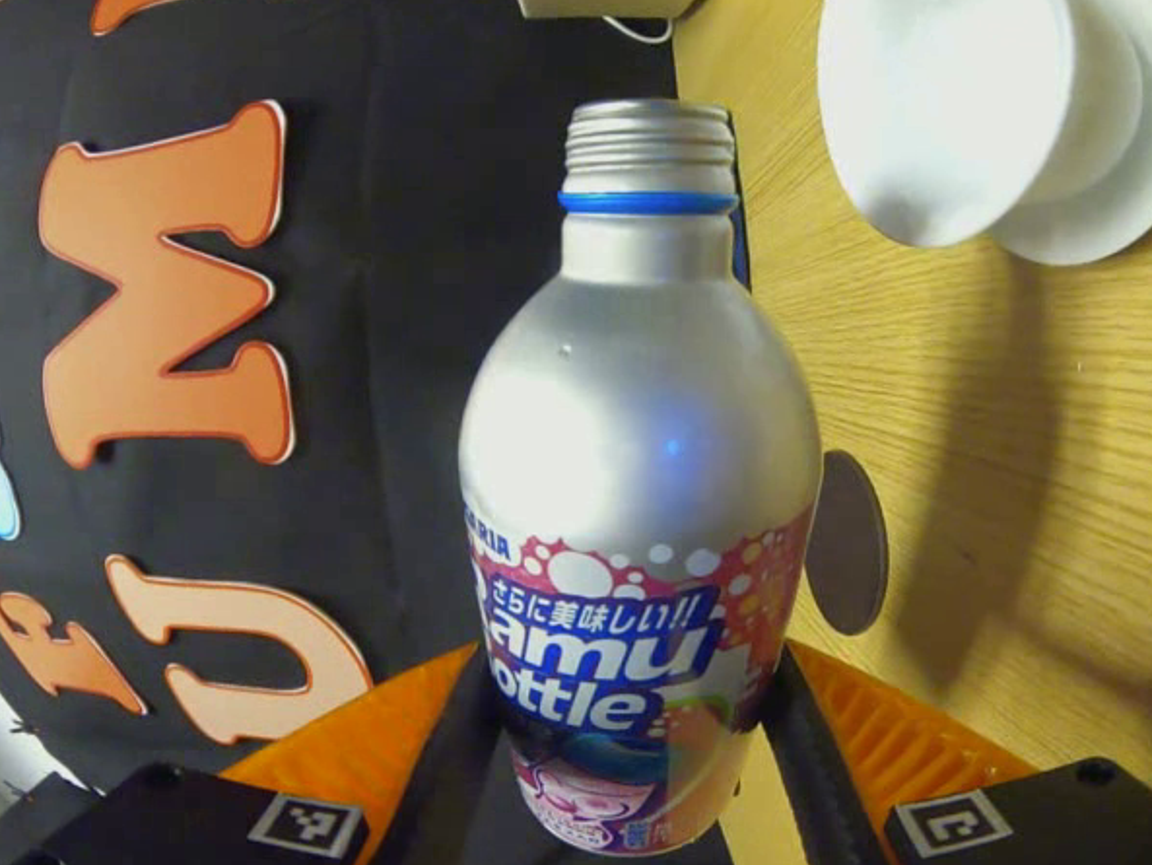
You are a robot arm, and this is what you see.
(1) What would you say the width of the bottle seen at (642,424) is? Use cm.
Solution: Roughly 5.5 centimetres.
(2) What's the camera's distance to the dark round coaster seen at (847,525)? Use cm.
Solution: Roughly 26.1 centimetres.
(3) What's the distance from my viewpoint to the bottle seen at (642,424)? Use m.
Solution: Roughly 0.081 metres.
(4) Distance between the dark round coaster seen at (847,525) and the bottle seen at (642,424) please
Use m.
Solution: Roughly 0.215 metres.
